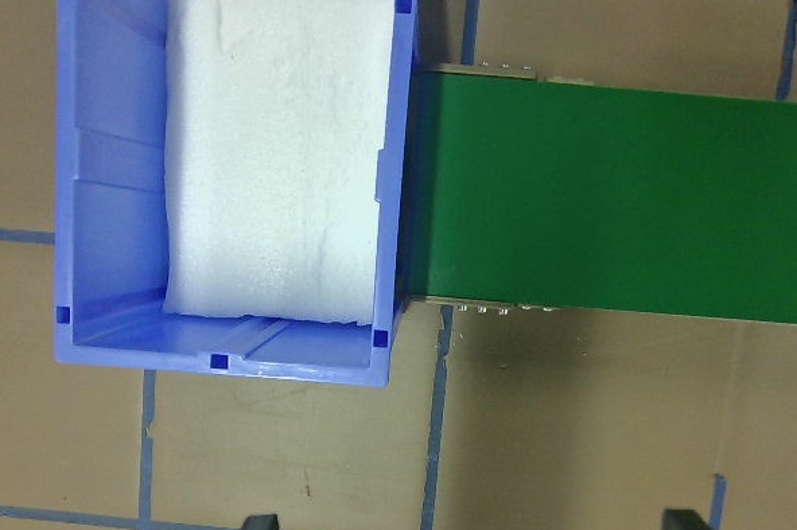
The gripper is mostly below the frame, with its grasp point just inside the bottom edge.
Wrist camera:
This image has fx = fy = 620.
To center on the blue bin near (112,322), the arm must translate left.
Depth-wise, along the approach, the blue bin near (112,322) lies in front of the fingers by 0.25 m.
